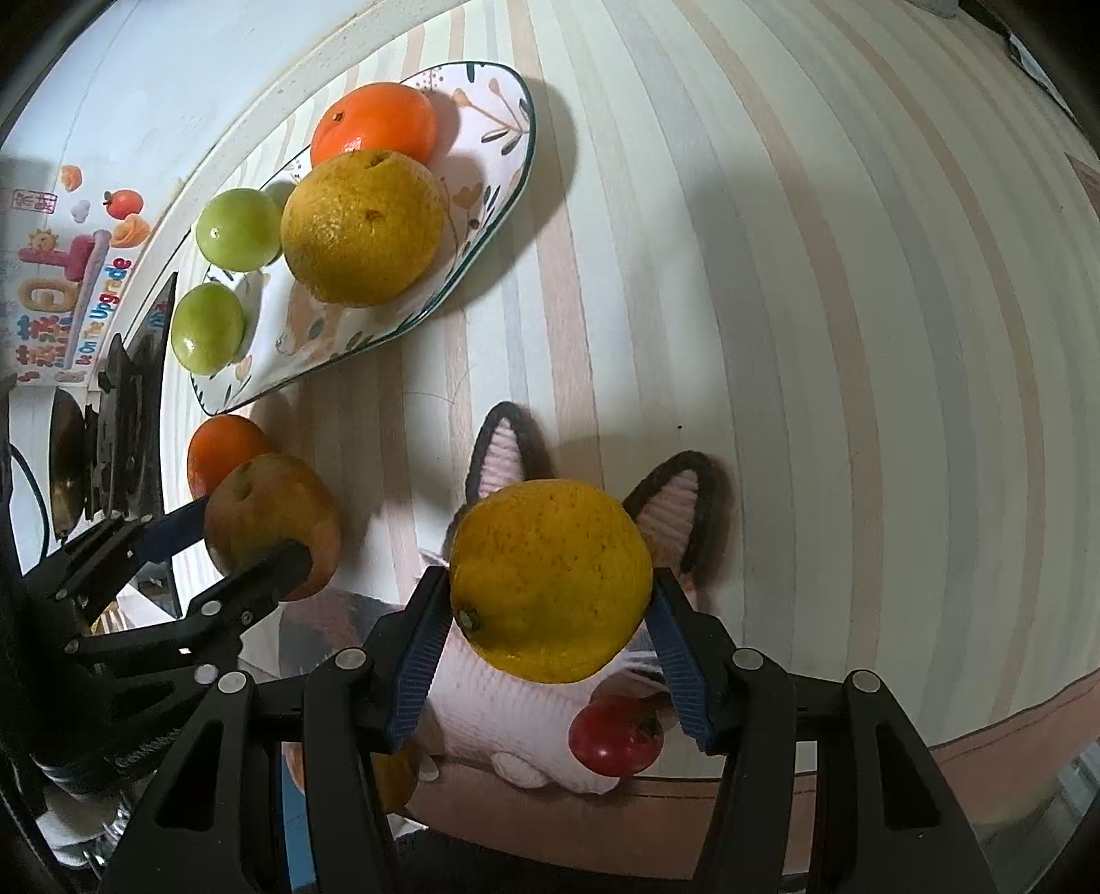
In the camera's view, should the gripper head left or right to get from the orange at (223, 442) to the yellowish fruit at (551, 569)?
Right.
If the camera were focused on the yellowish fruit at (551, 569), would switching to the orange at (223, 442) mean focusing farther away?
Yes.
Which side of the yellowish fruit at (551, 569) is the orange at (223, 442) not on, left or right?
Right.
